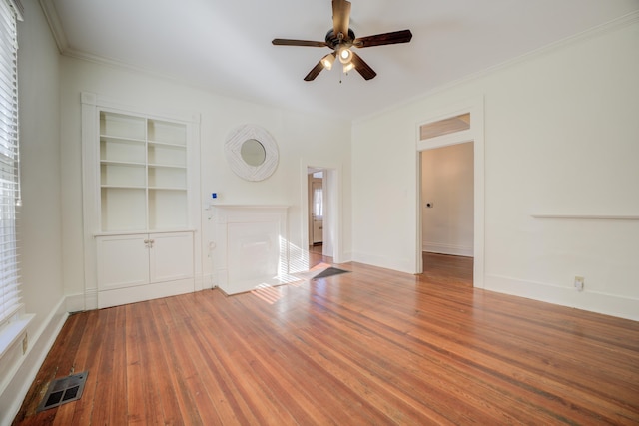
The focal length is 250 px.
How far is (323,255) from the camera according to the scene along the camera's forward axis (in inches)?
243

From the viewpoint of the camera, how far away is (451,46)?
2945mm

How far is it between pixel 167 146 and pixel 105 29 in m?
1.38

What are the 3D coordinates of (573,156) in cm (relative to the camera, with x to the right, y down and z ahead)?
(290, -65, 290)

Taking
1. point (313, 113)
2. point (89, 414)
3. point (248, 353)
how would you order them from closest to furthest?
1. point (89, 414)
2. point (248, 353)
3. point (313, 113)

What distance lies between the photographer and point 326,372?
71.7 inches

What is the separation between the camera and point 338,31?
7.34 ft

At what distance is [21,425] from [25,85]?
2290mm

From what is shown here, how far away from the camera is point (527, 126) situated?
3.21 m

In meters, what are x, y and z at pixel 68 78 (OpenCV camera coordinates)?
(-2.90, -1.55, 2.93)

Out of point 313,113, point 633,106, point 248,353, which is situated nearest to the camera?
point 248,353

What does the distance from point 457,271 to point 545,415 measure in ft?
11.3

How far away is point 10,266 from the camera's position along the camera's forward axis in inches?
65.0

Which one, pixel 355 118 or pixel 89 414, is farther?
pixel 355 118

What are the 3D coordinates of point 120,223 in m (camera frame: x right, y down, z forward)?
(-2.57, 0.14, 3.28)

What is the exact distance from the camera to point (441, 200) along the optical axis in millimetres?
6641

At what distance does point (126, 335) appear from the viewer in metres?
2.40

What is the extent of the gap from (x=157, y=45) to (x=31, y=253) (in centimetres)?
241

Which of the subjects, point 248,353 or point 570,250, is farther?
point 570,250

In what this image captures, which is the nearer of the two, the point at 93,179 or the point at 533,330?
the point at 533,330

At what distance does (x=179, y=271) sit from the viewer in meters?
3.55

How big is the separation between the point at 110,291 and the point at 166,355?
5.47ft

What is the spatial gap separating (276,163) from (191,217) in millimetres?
1663
